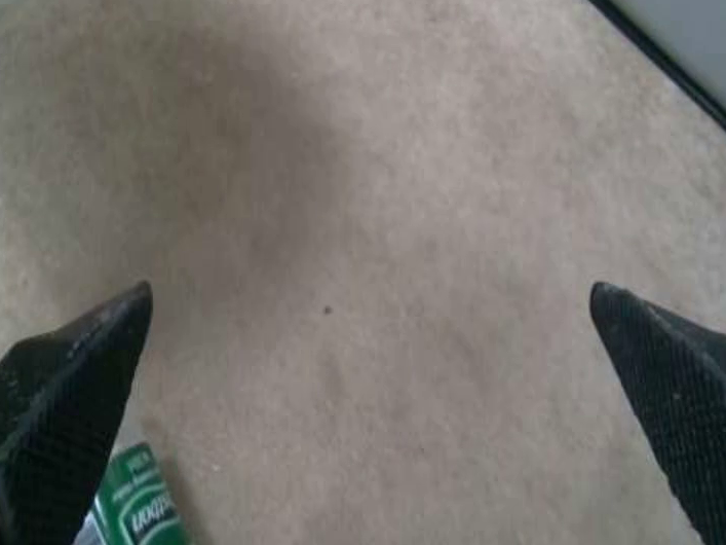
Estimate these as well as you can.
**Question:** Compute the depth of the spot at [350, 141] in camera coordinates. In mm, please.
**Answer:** Around 489 mm

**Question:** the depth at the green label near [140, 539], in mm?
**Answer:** Around 288 mm

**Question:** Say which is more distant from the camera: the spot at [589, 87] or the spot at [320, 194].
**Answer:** The spot at [589, 87]

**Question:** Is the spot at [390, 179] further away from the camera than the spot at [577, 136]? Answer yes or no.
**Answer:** No

